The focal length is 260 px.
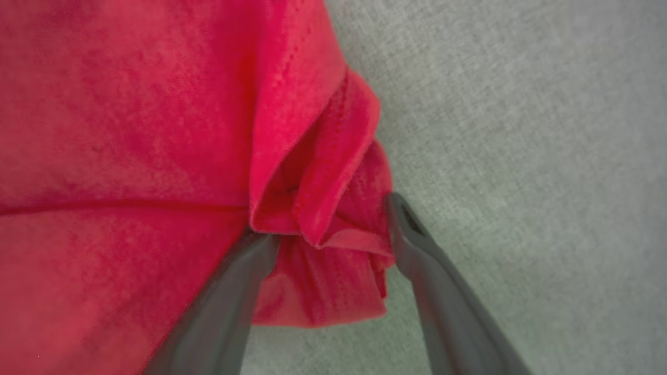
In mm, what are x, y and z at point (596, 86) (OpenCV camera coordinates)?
(110, -41, 100)

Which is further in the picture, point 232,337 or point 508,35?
point 508,35

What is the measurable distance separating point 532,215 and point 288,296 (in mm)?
107

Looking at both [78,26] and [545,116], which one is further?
[545,116]

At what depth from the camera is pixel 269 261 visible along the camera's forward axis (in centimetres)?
8.5

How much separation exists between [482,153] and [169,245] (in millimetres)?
115

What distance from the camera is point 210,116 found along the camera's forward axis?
7.9 cm

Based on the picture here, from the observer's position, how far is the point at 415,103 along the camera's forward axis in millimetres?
87

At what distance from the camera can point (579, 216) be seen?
0.368 feet

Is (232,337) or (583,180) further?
(583,180)

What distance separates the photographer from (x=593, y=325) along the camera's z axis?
13.2 cm

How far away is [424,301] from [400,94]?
0.07 m

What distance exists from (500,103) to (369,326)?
0.10 meters

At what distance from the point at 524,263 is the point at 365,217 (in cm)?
8.0

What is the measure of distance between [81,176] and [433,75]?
0.12 meters

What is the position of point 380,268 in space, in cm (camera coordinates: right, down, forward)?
(1.9, 3.3, 9.8)

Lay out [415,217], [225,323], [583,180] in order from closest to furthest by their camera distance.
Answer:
[225,323] → [415,217] → [583,180]

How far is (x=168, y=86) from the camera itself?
0.247 ft

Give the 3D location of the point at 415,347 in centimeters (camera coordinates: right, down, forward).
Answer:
(3.7, 7.3, 11.2)

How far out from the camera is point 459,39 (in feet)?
0.28

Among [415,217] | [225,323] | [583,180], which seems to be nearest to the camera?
[225,323]

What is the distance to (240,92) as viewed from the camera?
0.259 ft

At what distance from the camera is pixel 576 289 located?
0.12 meters
